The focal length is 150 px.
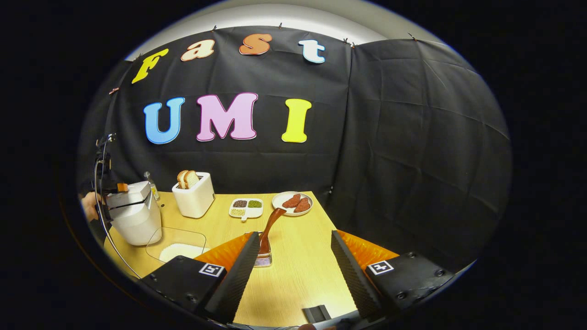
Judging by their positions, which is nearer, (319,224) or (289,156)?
(319,224)

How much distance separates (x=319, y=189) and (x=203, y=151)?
2.711 feet

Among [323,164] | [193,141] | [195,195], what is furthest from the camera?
[323,164]

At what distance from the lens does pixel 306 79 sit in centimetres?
74.5

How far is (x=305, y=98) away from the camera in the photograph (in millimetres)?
790

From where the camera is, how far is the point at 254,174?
2.847 ft

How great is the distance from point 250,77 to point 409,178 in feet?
3.442

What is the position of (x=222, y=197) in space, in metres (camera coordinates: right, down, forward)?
(-0.380, 0.179, 0.707)

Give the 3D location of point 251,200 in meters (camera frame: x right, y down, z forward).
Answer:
(-0.207, 0.181, 0.693)

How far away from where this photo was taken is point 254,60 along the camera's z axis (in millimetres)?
624

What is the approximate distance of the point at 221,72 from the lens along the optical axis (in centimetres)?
59.7

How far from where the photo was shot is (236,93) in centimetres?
67.7

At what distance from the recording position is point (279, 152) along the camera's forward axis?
0.867 meters

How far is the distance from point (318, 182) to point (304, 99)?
0.635 meters

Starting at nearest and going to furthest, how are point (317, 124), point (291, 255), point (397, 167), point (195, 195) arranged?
point (291, 255) < point (195, 195) < point (397, 167) < point (317, 124)

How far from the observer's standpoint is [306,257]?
38.3cm

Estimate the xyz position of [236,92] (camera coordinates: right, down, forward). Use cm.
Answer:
(-31.8, -48.2, 67.4)

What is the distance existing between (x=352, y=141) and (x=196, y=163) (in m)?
0.991

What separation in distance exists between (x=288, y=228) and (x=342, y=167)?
2.102 feet

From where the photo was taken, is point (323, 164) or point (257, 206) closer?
point (257, 206)

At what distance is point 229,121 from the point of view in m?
0.725

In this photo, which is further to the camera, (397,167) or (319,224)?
(397,167)

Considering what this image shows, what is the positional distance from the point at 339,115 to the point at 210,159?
869 millimetres
